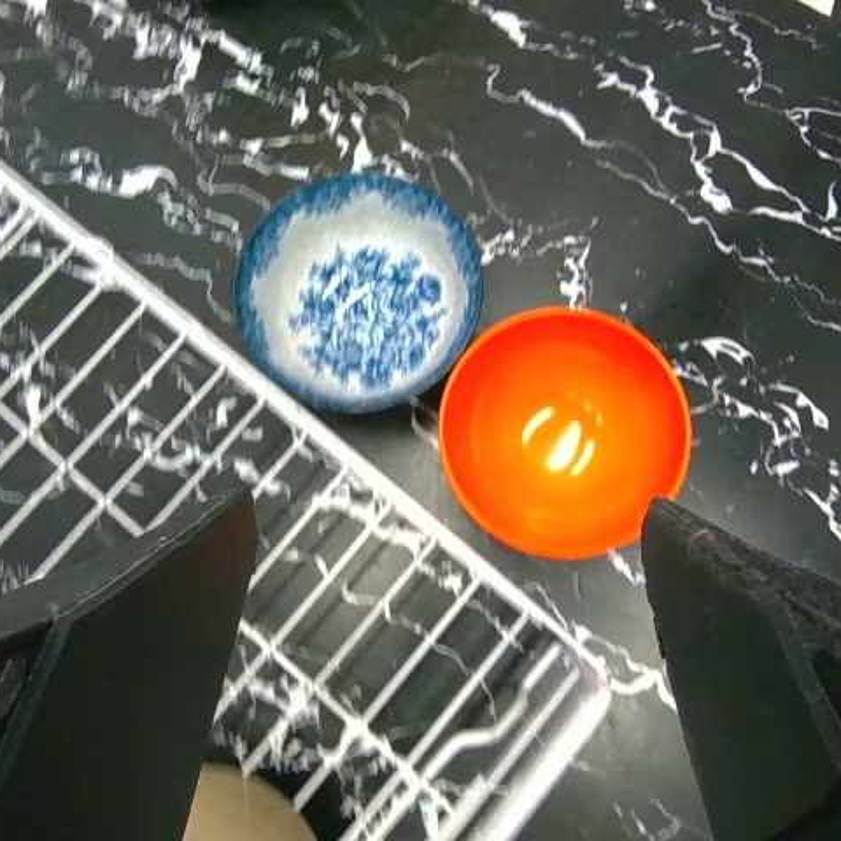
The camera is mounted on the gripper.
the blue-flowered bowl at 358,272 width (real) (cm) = 11.5
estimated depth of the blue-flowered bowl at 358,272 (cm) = 37.0
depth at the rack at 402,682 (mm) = 341
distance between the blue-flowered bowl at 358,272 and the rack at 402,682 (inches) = 8.4
